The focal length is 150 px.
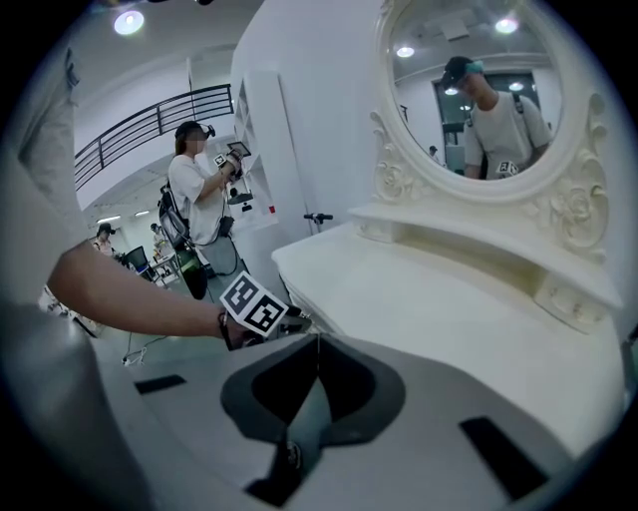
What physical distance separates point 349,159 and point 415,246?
0.463 meters

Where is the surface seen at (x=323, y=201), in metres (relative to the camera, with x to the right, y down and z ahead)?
(0.022, -0.344, 0.903)

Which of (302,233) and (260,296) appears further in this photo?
(302,233)

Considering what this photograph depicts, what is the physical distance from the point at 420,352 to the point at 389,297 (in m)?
0.115

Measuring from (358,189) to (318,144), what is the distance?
0.376 m

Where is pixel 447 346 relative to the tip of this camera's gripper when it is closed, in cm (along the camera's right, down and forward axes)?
(18.2, 7.1, 4.6)

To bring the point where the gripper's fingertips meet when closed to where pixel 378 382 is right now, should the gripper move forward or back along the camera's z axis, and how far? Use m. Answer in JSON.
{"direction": "back", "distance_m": 0.058}

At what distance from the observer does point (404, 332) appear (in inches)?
7.64

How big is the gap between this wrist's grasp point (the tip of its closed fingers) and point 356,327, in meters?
0.145

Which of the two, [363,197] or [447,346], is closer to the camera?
[447,346]

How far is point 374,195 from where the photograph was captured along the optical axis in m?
0.542

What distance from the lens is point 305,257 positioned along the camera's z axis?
0.474m

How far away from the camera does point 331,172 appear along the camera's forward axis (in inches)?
28.71

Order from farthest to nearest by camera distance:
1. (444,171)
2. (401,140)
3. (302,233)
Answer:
(302,233)
(401,140)
(444,171)

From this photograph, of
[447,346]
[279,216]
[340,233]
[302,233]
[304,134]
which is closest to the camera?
[447,346]

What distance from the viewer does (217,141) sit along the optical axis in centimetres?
224.7

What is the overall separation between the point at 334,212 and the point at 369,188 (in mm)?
299

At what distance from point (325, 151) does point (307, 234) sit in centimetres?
66.3

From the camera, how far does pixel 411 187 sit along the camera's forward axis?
40.1 cm

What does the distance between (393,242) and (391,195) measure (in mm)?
172

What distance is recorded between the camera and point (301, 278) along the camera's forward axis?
37.5 centimetres

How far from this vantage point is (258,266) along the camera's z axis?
1.126 meters

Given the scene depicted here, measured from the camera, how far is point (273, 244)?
1.126 metres

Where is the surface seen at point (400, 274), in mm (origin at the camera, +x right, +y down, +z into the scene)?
(178, 40, 311)

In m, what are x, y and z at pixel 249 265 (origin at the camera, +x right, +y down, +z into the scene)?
(-0.534, 0.070, 1.091)

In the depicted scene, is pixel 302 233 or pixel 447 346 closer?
pixel 447 346

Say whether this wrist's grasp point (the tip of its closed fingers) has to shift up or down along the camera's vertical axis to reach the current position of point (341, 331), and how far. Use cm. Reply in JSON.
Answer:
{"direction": "down", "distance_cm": 6.5}
